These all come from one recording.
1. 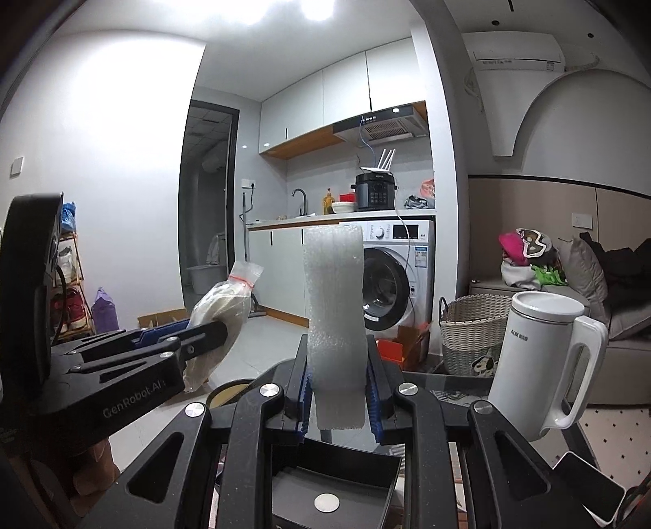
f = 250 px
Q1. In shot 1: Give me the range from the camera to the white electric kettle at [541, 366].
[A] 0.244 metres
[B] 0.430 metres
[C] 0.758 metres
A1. [A]

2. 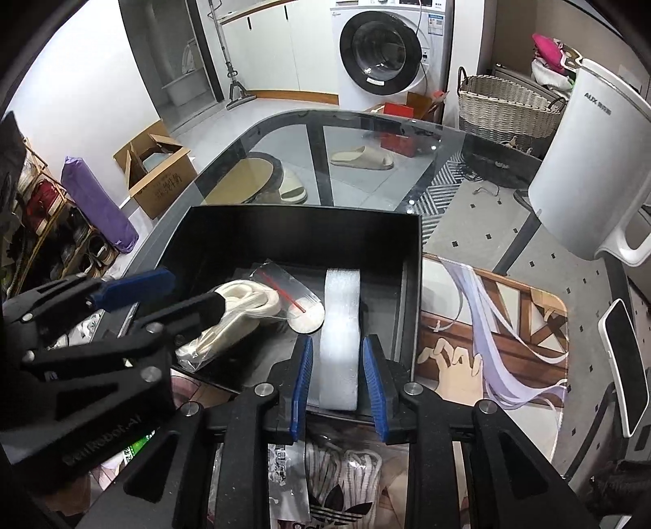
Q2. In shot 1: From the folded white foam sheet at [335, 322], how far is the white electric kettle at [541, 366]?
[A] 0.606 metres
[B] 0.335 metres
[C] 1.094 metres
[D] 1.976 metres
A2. [B]

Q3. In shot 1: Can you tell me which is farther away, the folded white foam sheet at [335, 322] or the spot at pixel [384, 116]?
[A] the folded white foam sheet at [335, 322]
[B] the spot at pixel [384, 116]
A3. [B]

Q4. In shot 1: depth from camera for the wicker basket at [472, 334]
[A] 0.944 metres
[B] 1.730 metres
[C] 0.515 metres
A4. [A]

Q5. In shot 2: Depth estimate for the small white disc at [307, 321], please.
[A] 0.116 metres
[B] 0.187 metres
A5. [B]

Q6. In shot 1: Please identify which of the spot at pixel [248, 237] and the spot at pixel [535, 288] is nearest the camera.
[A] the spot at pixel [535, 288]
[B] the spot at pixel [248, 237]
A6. [A]

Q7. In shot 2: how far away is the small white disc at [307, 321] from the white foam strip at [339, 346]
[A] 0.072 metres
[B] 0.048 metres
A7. [B]

